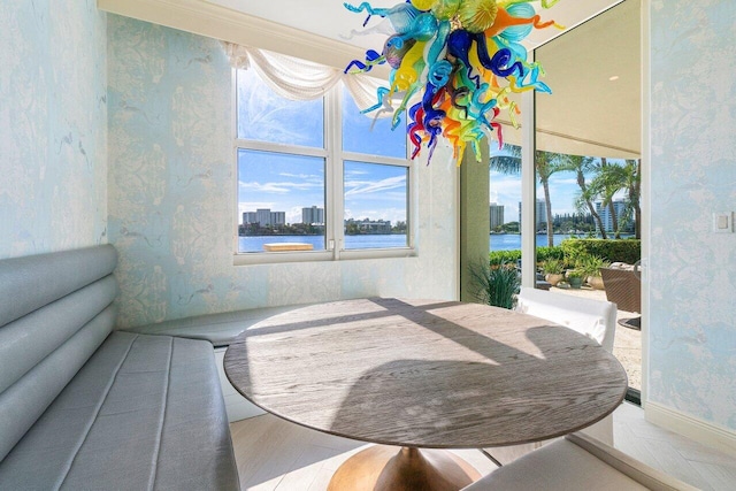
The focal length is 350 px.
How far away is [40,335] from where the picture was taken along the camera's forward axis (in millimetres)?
1080

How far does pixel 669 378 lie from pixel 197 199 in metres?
3.13

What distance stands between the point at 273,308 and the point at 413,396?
6.75 ft

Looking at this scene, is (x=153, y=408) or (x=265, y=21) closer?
(x=153, y=408)

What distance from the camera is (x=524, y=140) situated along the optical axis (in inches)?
116

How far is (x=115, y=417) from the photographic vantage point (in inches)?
45.5

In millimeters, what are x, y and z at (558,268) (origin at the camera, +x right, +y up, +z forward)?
(1502, -182, 2738)

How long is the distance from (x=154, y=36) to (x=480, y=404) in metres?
2.87

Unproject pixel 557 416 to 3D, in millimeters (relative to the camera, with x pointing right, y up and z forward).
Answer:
(385, -349, 707)

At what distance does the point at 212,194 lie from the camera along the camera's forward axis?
2521 millimetres

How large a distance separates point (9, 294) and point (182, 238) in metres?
1.55

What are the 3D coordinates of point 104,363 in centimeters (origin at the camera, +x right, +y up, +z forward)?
(-120, -54, 158)

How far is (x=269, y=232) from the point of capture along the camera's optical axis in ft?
9.38

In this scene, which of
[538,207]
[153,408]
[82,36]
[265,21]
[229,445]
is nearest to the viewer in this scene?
[229,445]

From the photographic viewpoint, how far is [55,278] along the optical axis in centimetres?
121

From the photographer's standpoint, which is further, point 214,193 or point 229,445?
point 214,193

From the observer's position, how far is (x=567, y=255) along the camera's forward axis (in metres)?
2.65

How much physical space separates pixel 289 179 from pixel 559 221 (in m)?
2.18

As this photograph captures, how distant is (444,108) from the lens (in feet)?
4.55

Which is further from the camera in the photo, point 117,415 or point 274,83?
point 274,83

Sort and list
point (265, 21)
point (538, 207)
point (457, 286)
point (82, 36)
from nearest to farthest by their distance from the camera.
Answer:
point (82, 36) < point (265, 21) < point (538, 207) < point (457, 286)

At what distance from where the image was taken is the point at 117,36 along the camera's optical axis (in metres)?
2.22

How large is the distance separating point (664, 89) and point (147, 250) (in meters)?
3.27
